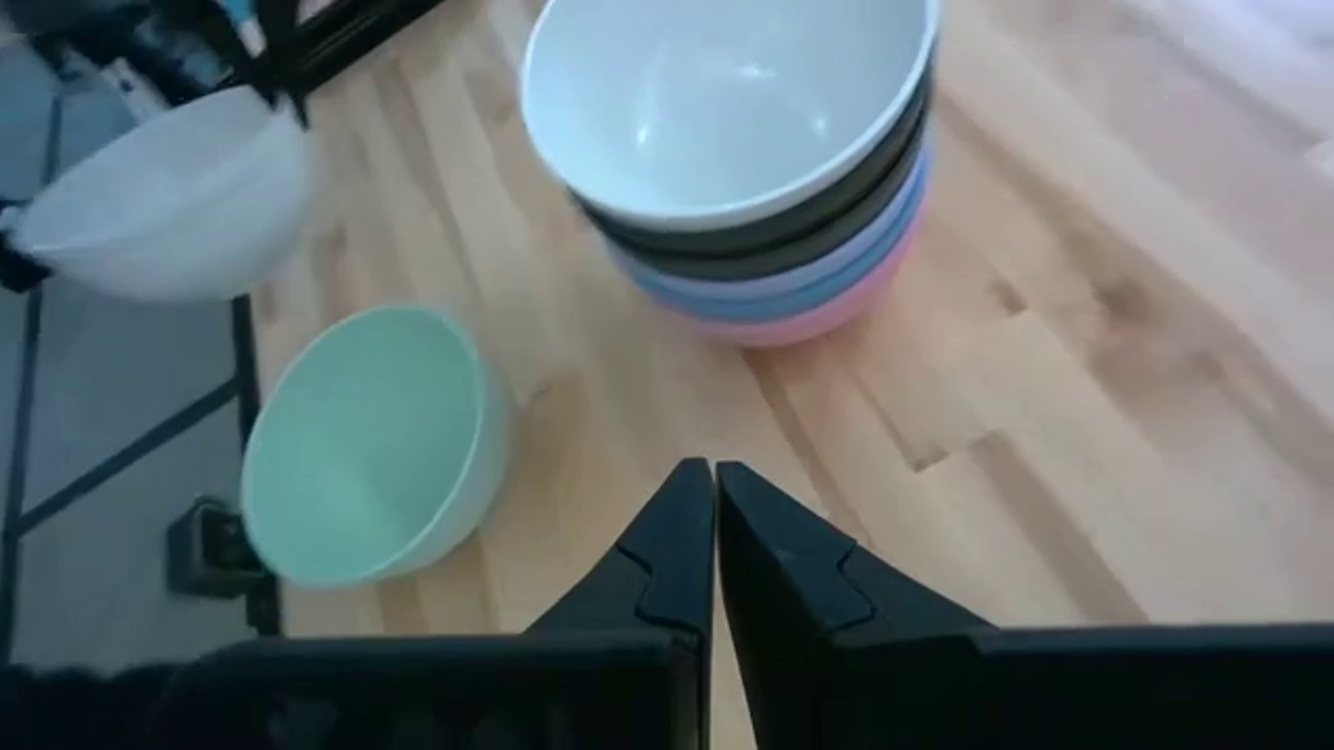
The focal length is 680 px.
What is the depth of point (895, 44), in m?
0.241
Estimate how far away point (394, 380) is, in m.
0.397
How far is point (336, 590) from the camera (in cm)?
40.4
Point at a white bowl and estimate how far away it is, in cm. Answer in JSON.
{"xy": [705, 105], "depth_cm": 30.3}
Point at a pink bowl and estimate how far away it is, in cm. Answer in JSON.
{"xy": [818, 321], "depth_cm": 29.0}
